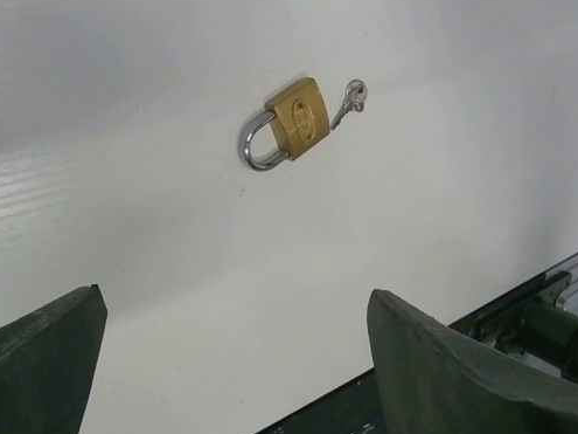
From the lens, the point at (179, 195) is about 27 cm away.
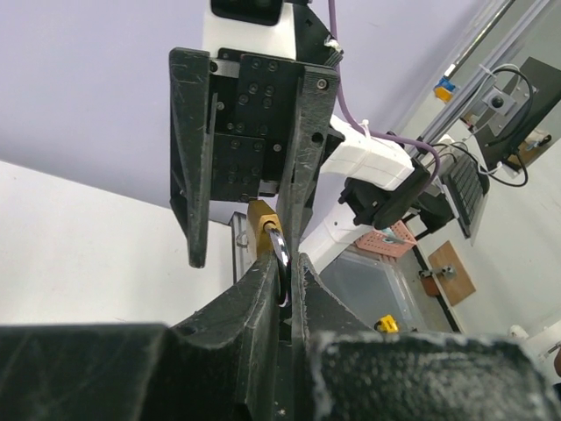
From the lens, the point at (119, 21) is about 68 cm away.
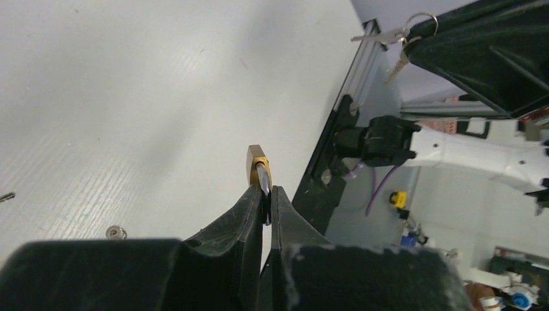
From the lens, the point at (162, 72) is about 31 cm away.
